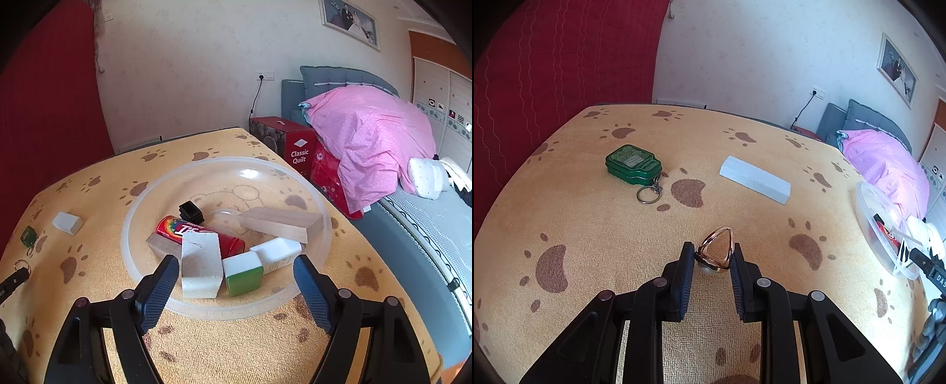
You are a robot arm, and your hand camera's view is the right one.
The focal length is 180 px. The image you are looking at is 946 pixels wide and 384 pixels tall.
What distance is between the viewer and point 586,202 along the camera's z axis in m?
0.153

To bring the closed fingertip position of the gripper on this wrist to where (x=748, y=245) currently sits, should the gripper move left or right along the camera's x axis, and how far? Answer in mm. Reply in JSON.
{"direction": "right", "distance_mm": 35}

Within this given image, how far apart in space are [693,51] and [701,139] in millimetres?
1279

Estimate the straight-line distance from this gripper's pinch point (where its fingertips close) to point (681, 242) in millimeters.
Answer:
30

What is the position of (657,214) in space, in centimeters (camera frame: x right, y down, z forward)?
(-4.9, 1.3, 16.4)

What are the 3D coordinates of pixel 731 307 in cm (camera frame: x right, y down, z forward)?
(1.5, 7.8, 11.7)

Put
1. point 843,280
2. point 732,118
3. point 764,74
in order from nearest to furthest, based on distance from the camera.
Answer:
point 843,280 → point 732,118 → point 764,74

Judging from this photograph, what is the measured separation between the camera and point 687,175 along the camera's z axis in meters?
0.213

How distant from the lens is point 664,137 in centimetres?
27.0

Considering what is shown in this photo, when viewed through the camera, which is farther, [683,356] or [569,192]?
[569,192]

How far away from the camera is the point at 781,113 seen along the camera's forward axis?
4.570 feet

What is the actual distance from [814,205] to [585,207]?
0.280m

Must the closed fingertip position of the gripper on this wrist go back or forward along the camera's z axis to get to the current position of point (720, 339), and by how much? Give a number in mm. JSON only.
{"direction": "back", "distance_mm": 33}

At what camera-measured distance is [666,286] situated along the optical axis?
7.2 centimetres

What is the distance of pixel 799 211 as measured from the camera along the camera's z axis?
0.688 ft

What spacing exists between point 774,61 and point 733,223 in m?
1.550

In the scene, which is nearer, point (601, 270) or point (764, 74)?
point (601, 270)

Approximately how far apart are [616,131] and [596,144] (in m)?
0.051

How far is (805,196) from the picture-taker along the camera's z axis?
0.778ft

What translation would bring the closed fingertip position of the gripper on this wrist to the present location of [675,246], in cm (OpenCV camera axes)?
(-2.8, 0.3, 1.4)

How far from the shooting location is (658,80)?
117.6 centimetres

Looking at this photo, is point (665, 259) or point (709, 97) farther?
point (709, 97)

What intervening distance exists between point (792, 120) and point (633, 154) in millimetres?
1646

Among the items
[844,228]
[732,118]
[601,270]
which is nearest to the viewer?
[601,270]

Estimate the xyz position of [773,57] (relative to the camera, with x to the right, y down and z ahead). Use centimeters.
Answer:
(51.0, -115.2, 106.5)

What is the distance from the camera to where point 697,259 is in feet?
0.382

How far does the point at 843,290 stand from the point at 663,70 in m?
1.566
